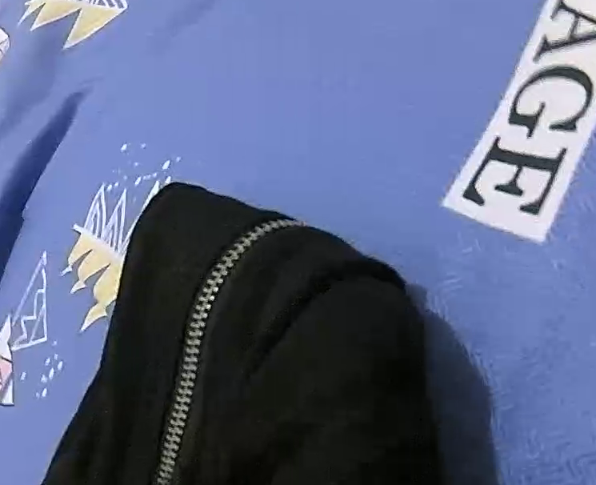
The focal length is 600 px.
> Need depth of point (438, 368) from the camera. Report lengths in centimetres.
14.6 centimeters.
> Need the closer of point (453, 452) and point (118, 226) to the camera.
Point (453, 452).
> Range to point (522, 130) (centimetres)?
15.7 centimeters.
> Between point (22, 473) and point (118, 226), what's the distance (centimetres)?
16.5 centimeters.
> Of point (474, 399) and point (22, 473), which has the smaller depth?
Point (474, 399).
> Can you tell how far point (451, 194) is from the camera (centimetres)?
16.7 centimeters.
